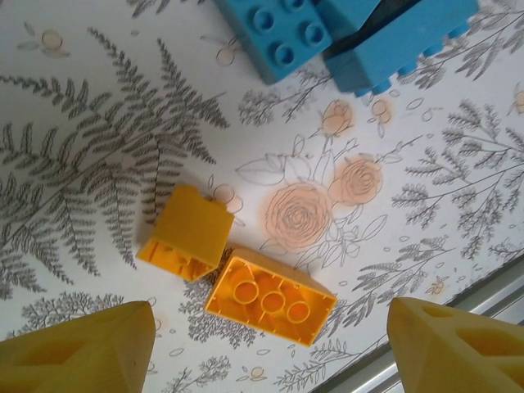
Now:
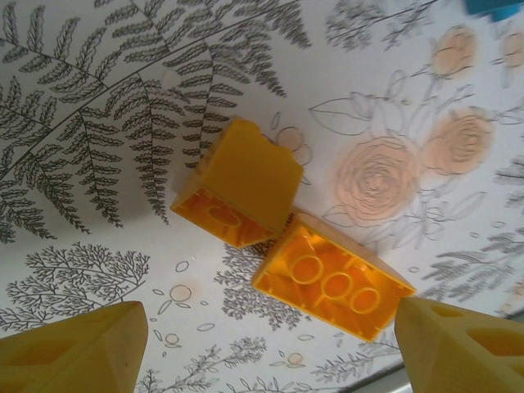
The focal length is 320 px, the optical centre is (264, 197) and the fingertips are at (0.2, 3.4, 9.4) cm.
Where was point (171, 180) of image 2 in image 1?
[135, 234]
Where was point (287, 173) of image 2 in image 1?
[220, 220]
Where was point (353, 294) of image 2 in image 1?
[288, 307]
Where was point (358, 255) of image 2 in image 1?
[285, 276]
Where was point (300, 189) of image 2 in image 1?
[236, 230]
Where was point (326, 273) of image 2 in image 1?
[262, 293]
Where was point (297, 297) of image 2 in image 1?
[244, 315]
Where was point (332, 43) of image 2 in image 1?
[245, 122]
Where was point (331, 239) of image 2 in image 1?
[261, 266]
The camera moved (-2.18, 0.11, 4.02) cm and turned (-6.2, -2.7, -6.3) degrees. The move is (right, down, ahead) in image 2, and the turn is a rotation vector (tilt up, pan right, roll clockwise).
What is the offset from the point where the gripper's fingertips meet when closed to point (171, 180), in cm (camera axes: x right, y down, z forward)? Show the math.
Same point in image 1: (135, 234)
Lens distortion: small
With the camera's turn undone = (135, 234) rotated by (6.2, 2.7, 6.3) degrees = (151, 186)
Shift in x = 151 - 171 = -20 px
Pixels from centre = 151 - 264 = -113 px
Depth = (focal length * move right - pixels from centre * move ahead) / shift = (320 * (-2.18) - (-113) * 4.02) / (-20) = (-697.6 - (-454.26)) / (-20) = -243.34 / (-20) = 12.2 cm
Right of the camera = (x - centre x) * depth / focal length = (171 - 264) * 12.2 / 320 = -3.5 cm
Down from the camera = (y - centre y) * depth / focal length = (180 - 197) * 12.2 / 320 = -0.6 cm
From the fingertips = (right, down, depth) - fingertips = (-3.5, -0.6, 12.2) - (0.2, 3.4, 9.4) = (-3.7, -4.0, 2.8) cm
Would the fingertips close on that exact spot? no
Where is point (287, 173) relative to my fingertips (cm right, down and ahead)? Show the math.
Same point in image 1: (220, 220)
Lens distortion: small
With the camera's turn undone = (220, 220) rotated by (6.2, 2.7, 6.3) degrees = (235, 181)
Shift in x = 235 - 287 = -52 px
Pixels from centre = 235 - 264 = -29 px
Depth = (focal length * move right - pixels from centre * move ahead) / shift = (320 * (-2.18) - (-29) * 4.02) / (-52) = (-697.6 - (-116.58)) / (-52) = -581.02 / (-52) = 11.2 cm
Right of the camera = (x - centre x) * depth / focal length = (287 - 264) * 11.2 / 320 = 0.8 cm
Down from the camera = (y - centre y) * depth / focal length = (173 - 197) * 11.2 / 320 = -0.8 cm
From the fingertips = (right, down, depth) - fingertips = (0.8, -0.8, 11.2) - (0.2, 3.4, 9.4) = (0.6, -4.2, 1.8) cm
Would the fingertips close on that exact spot? no
